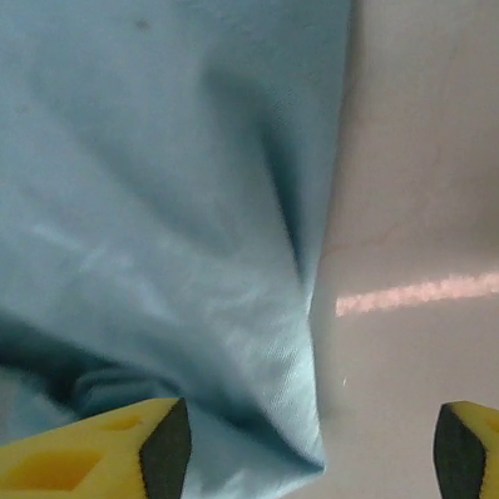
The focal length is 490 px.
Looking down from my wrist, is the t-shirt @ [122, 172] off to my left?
yes
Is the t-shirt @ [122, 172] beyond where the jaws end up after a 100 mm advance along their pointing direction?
no
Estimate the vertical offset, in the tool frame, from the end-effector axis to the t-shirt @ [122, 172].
33 mm up
